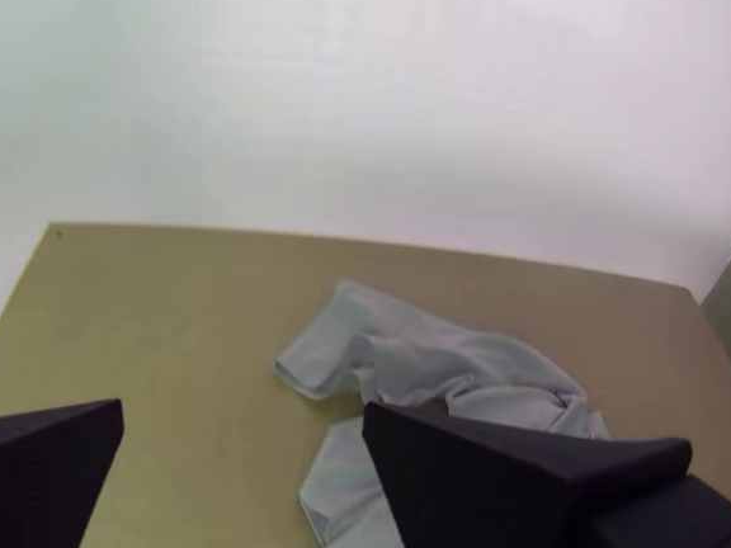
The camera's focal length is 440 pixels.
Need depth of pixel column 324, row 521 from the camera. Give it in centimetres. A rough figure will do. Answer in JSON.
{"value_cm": 31}
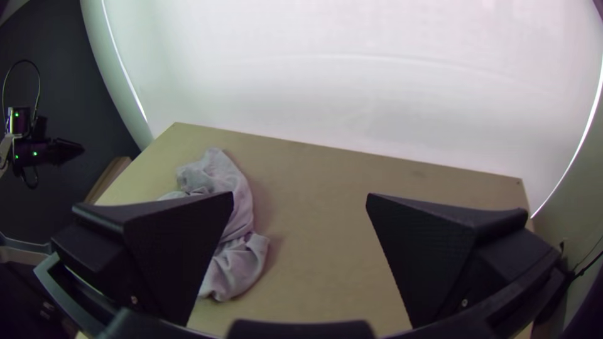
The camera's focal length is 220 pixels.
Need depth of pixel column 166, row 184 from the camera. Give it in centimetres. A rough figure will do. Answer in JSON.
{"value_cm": 51}
